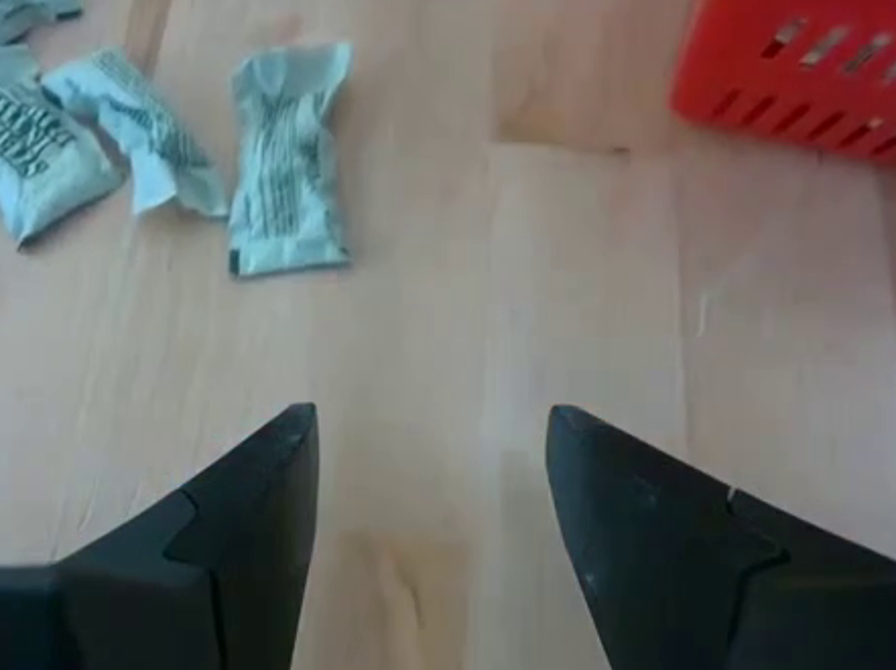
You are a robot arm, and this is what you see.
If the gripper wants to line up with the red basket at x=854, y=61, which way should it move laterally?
Right.

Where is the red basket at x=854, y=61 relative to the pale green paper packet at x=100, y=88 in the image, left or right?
Right.

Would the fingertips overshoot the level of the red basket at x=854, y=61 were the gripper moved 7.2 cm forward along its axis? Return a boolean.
True

